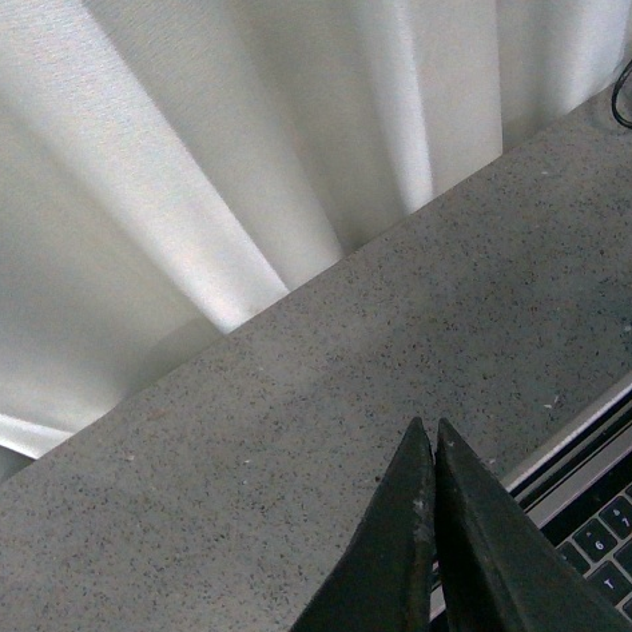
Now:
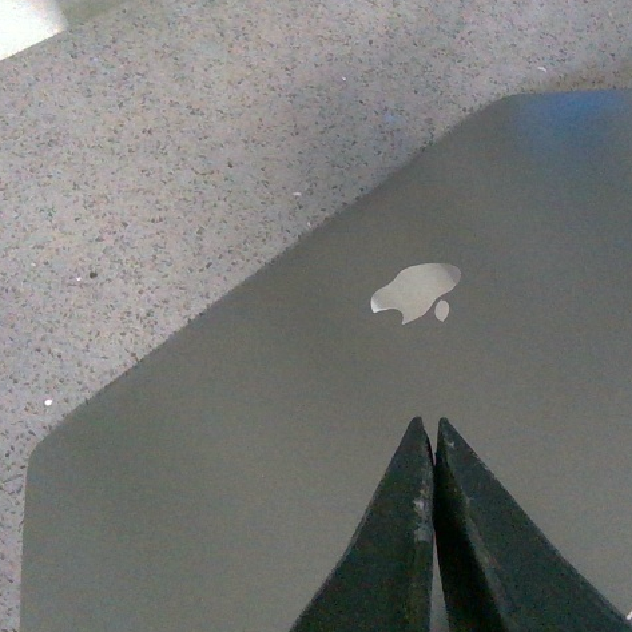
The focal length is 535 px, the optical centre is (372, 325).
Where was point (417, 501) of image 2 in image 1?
on the gripper
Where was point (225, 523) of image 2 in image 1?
out of view
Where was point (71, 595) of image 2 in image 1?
out of view
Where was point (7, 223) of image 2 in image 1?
[310, 430]
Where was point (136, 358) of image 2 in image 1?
hidden
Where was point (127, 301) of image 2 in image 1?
hidden
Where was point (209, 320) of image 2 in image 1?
hidden
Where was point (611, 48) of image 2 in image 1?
out of view
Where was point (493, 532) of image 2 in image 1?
on the gripper
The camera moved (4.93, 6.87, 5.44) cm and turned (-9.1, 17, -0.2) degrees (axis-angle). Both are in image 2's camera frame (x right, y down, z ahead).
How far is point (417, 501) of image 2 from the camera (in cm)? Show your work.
Same point in image 1: it moves with the camera, so can't triangulate
Depth ≈ 7.5 cm
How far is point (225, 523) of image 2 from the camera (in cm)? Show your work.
Same point in image 1: out of view, so can't triangulate
Depth ≈ 21.7 cm
